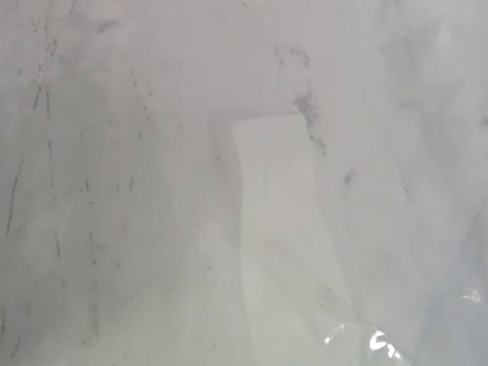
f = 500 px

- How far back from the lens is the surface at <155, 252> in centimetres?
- As far as I can tell, the surface at <155, 252> is 17.7 centimeters from the camera.
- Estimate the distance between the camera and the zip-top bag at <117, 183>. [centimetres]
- In this image, the depth of the zip-top bag at <117, 183> is roughly 16.8 centimeters.
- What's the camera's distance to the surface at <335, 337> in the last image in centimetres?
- From the lens, the surface at <335, 337> in the last image is about 23.7 centimeters away.
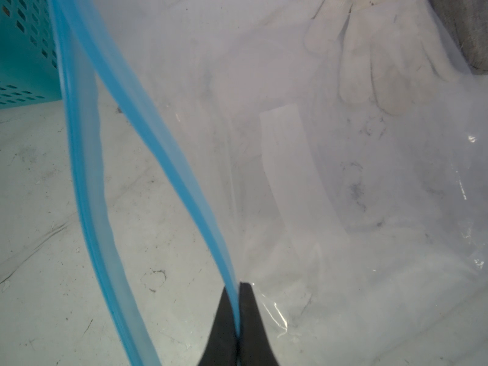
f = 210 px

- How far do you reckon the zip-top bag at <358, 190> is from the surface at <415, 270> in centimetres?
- The Euclidean distance from the zip-top bag at <358, 190> to the surface at <415, 270> measures 8.3 centimeters.
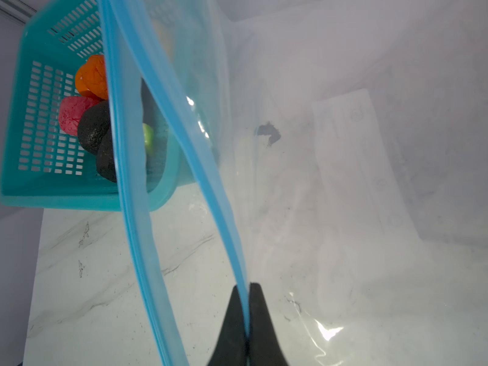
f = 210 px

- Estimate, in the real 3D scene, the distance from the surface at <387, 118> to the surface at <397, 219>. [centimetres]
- The actual distance between the surface at <387, 118> and the surface at <397, 219> is close to 8.3 centimeters.
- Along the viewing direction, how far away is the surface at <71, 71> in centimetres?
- The z-distance from the camera to the surface at <71, 71> is 36.4 centimeters.
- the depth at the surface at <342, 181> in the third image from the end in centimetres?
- The scene depth at the surface at <342, 181> in the third image from the end is 25.3 centimeters.
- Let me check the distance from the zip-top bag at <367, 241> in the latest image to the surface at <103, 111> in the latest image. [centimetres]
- The direct distance between the zip-top bag at <367, 241> in the latest image and the surface at <103, 111> in the latest image works out to 36.6 centimeters.
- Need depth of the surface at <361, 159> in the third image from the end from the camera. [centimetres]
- Along the camera's viewing axis, the surface at <361, 159> in the third image from the end is 26.5 centimeters out.
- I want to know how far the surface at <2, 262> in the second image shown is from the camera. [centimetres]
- The distance from the camera to the surface at <2, 262> in the second image shown is 19.8 centimeters.
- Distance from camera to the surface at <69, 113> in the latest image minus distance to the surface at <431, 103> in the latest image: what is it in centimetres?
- Along the depth axis, the surface at <69, 113> in the latest image lies beyond the surface at <431, 103> in the latest image by 15.1 centimeters.
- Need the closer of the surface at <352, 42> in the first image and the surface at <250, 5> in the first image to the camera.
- Between the surface at <250, 5> in the first image and the surface at <352, 42> in the first image, the nearer to the camera turns out to be the surface at <250, 5> in the first image.
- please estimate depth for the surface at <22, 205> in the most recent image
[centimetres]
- From the lens, the surface at <22, 205> in the most recent image is about 25.5 centimeters away.
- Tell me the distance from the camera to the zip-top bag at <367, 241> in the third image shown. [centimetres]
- The zip-top bag at <367, 241> in the third image shown is at a depth of 17.7 centimeters.
